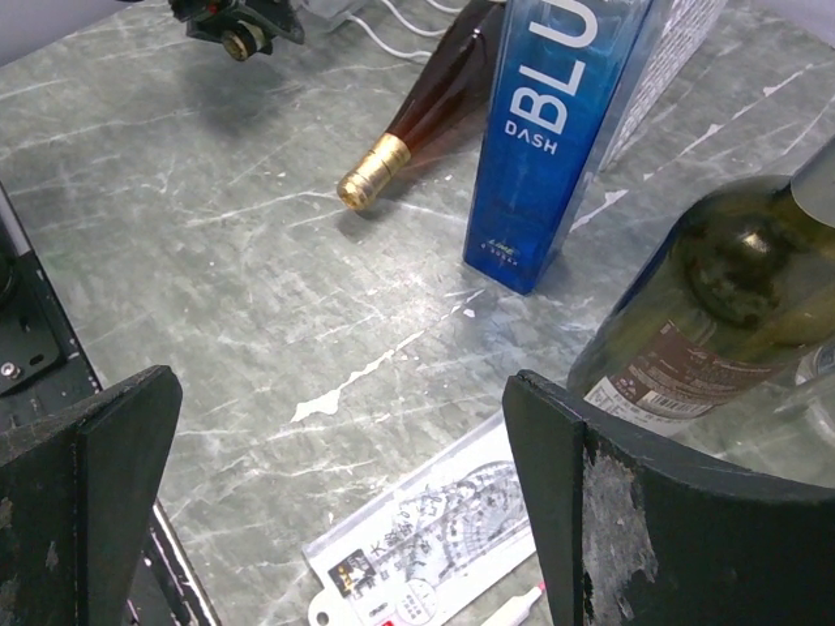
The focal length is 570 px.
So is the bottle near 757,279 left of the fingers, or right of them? right
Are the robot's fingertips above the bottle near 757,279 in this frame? no
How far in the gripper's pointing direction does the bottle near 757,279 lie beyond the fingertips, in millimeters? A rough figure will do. 62 millimeters
